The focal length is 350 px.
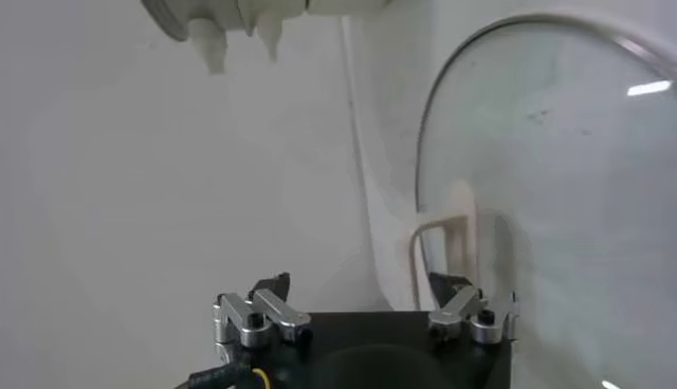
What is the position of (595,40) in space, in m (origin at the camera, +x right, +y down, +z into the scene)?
(0.104, -0.065, 0.142)

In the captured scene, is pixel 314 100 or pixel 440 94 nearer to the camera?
pixel 440 94

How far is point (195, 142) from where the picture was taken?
600 mm

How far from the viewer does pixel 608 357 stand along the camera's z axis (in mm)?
161

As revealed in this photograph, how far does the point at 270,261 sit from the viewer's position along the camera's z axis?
65.4cm

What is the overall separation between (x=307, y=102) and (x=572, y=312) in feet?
1.719

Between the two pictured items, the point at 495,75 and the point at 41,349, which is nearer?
the point at 495,75

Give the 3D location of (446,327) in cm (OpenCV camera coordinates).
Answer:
(4.7, 5.8, 15.4)

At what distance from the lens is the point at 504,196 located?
0.721 ft

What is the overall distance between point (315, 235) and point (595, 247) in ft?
1.731

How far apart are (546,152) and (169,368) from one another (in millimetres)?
743

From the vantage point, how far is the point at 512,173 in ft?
0.682

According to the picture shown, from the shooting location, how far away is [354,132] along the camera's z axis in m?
0.631

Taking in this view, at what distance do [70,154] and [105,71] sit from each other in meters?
0.152

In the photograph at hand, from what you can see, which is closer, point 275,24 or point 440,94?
point 440,94

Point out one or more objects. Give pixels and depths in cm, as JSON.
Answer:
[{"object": "cover", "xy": [550, 159], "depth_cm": 17.6}]

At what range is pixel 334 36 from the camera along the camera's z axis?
0.603 metres

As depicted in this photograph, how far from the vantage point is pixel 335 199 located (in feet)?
2.134
